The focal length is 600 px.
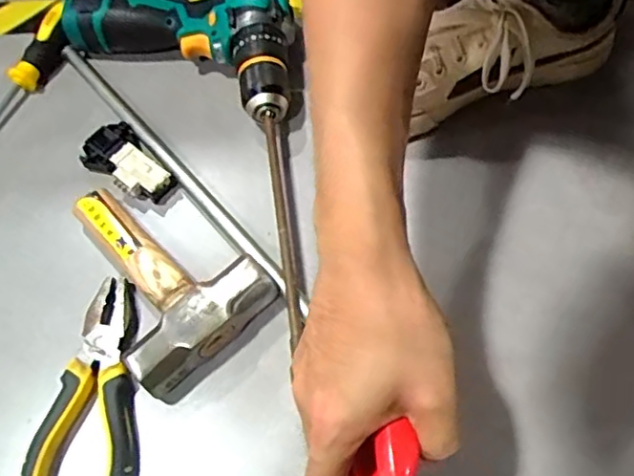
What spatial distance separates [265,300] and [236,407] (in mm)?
76

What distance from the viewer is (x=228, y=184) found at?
0.495 metres

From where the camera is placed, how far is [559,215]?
46.6 centimetres

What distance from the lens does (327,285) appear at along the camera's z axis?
288mm

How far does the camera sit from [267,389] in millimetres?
414

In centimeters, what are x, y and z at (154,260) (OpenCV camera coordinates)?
(-11.8, 1.6, 43.4)

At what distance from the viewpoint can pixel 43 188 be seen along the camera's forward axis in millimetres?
554

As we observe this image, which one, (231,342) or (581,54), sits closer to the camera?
(231,342)

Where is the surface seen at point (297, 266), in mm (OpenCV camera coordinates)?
(-15, 21, 448)

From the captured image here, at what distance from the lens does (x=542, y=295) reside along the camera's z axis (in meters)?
0.438

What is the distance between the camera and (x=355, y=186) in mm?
275

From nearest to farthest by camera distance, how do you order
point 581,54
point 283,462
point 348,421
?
point 348,421, point 283,462, point 581,54

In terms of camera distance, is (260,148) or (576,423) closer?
(576,423)

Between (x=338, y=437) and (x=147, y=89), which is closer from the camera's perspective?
(x=338, y=437)

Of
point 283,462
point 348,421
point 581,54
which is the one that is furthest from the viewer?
point 581,54

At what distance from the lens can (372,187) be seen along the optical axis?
0.274 metres

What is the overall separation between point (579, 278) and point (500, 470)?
150 millimetres

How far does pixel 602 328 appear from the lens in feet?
1.408

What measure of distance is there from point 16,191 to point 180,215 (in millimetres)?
159

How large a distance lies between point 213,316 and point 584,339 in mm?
258

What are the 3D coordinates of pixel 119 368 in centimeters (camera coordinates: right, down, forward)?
(-13.6, 9.0, 41.3)

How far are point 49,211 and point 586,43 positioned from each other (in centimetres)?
45.5

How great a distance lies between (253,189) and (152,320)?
140mm
